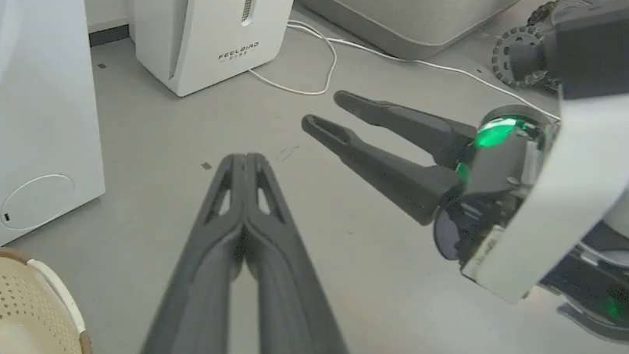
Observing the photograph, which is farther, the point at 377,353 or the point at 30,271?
the point at 377,353

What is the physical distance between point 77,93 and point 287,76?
0.709 meters

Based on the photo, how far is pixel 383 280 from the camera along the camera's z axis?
736mm

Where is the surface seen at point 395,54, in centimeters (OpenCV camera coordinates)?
(27.3, -42.3, 133.6)

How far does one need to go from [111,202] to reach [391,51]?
3.433 feet

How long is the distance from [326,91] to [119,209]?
0.669m

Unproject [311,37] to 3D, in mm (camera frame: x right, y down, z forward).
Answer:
(-14, -492, 1319)

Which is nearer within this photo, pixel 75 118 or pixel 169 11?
pixel 75 118

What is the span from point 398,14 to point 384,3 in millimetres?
59

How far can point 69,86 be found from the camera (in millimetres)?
453

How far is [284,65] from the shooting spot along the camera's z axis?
114.5cm

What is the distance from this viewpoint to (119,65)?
926 mm

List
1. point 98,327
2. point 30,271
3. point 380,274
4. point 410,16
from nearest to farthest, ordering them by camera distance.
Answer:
point 30,271 < point 98,327 < point 380,274 < point 410,16

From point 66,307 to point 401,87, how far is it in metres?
1.091

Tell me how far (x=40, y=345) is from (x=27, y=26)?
1.354 ft

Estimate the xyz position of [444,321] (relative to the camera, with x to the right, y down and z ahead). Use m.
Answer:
(0.217, 0.247, 0.717)

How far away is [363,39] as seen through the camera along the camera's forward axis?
1389 mm

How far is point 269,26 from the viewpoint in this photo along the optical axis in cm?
97.3

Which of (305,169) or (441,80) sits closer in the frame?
(305,169)

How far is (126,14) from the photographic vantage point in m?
0.971

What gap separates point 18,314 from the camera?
0.476m

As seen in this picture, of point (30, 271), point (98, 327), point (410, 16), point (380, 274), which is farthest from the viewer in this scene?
point (410, 16)

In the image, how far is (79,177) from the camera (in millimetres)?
576
